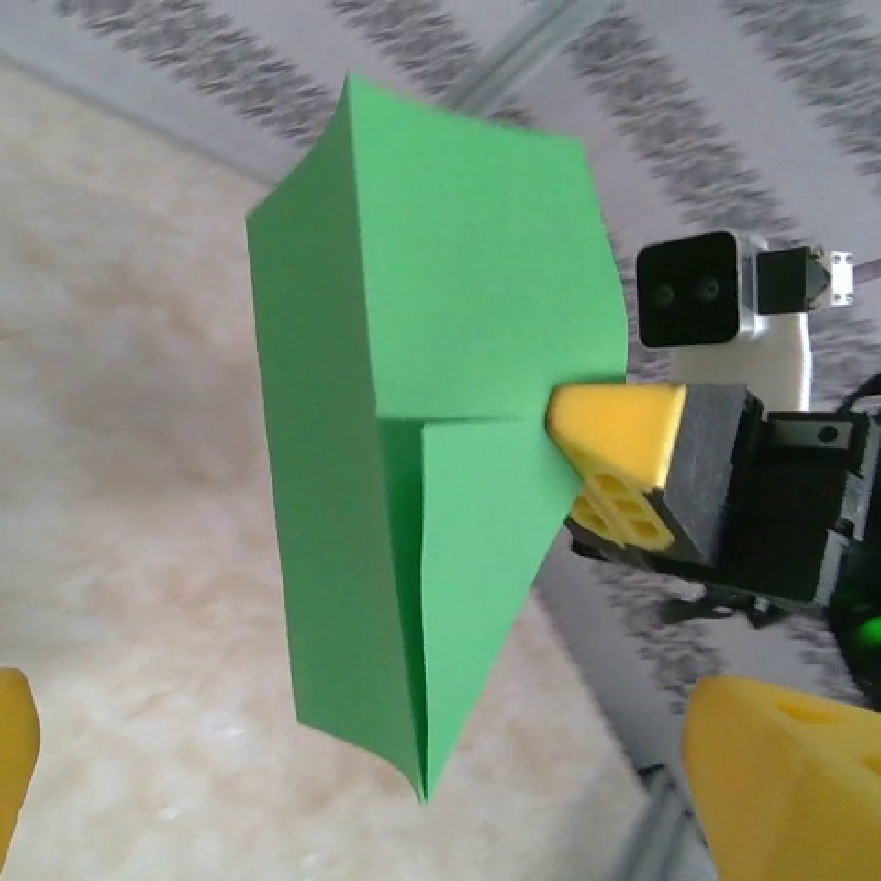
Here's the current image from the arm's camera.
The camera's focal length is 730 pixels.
The gap from the gripper tips to the paper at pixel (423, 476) is around 3.7 inches.
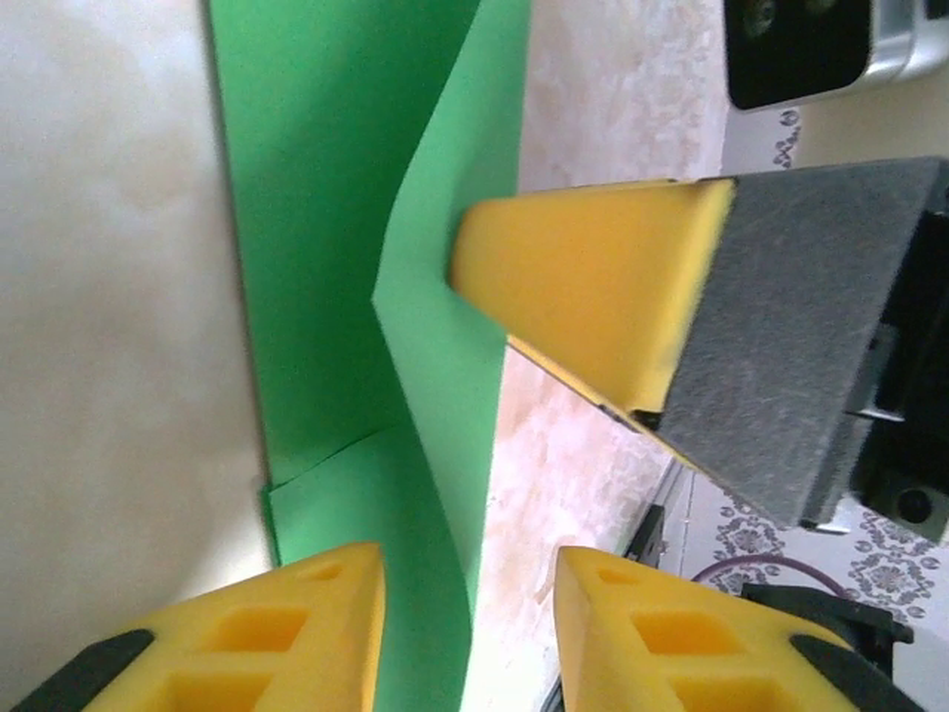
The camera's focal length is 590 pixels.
The gap from the gripper tips to the sheet at pixel (326, 223) is around 2.5 inches.
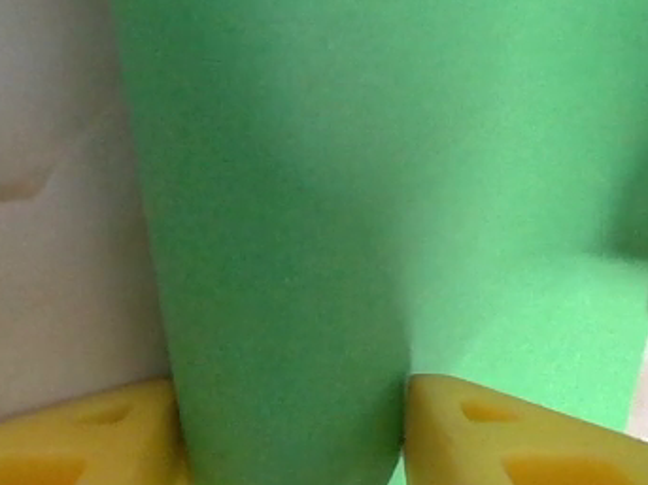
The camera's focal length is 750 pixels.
The gap from the gripper tips to the paper at pixel (414, 19) is around 2.0 inches.
